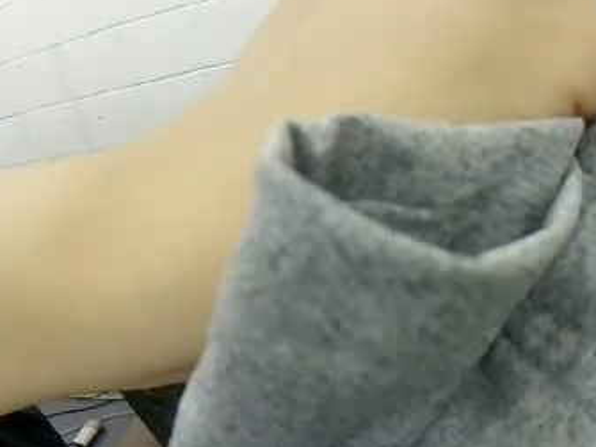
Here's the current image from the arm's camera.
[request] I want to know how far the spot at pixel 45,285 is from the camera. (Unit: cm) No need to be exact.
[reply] 14 centimetres from the camera.
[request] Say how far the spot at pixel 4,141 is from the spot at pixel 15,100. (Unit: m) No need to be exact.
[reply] It's about 0.18 metres.
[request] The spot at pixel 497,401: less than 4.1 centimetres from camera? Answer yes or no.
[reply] No.
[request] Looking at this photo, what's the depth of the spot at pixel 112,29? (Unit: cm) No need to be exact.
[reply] Roughly 175 centimetres from the viewpoint.
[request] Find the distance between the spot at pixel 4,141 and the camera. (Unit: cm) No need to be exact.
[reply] Looks like 208 centimetres.
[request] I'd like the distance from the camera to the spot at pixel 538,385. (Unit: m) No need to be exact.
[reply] Looks like 0.08 metres.
